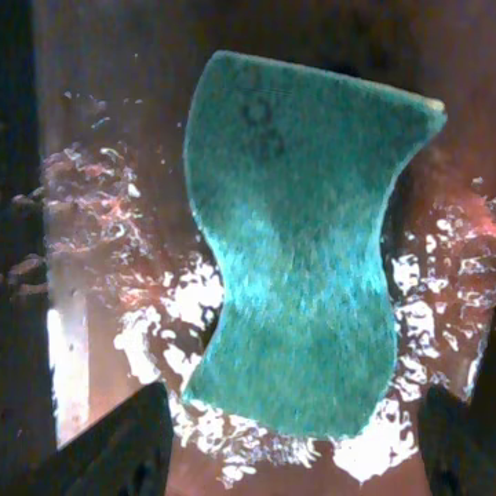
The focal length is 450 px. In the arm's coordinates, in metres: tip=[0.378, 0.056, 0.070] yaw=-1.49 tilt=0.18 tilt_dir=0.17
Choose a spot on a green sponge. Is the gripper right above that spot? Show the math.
Green sponge: pixel (299, 248)
Where the gripper would land: (295, 300)
Offset right in the image ≈ 0.000 m
Offset up in the image ≈ 0.018 m
Image right, in the arm's axes = (cos(yaw), sin(yaw)) = (cos(-1.49), sin(-1.49)) = (0.081, -0.997)
Image up, in the arm's axes = (-sin(yaw), cos(yaw)) = (0.997, 0.081)
Move = offset right × image right + offset up × image up = 0.000 × (0.081, -0.997) + 0.018 × (0.997, 0.081) = (0.018, 0.001) m
Goal = tip + move = (0.378, 0.056) + (0.018, 0.001) = (0.396, 0.057) m
Distance to move = √(0.018² + 0.001²) = 0.018 m
Lined up (within 0.02 m)? 0.018 < 0.02, so yes
